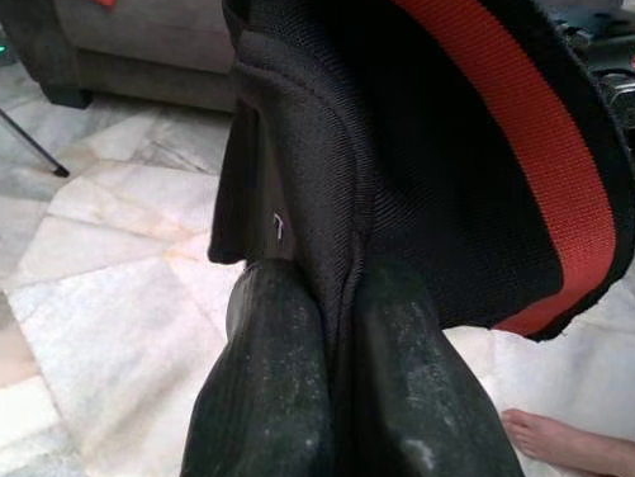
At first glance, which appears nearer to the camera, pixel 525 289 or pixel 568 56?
pixel 568 56

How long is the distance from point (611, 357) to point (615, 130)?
1149 mm

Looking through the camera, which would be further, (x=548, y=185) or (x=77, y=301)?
(x=77, y=301)

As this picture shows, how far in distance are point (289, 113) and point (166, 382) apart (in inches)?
35.61

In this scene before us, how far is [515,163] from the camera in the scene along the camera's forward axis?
9.3 cm

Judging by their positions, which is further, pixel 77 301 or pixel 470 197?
pixel 77 301

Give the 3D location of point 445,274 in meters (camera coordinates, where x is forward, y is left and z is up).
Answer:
(0.107, -0.026, -0.007)

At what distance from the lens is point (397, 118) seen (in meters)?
0.098

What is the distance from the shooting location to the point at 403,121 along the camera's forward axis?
99 mm

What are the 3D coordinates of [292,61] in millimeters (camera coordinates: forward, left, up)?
(92, 5, 32)

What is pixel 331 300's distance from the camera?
75mm

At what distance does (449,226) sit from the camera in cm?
10.6

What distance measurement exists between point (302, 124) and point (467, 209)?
0.129ft

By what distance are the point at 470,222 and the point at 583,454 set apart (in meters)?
0.882

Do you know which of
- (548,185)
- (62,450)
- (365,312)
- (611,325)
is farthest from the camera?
(611,325)

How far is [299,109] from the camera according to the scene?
0.088m

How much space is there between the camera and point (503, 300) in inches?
4.30

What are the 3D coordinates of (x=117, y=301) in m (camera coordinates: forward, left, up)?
(1.008, 0.405, -0.126)

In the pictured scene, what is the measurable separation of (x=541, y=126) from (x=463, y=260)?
0.033 meters

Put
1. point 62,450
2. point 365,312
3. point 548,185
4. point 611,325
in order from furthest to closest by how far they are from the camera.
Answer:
point 611,325, point 62,450, point 548,185, point 365,312

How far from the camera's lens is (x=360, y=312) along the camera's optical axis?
7.2 centimetres

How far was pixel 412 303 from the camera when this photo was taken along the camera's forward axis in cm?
7.2

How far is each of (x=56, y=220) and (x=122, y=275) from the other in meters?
0.244
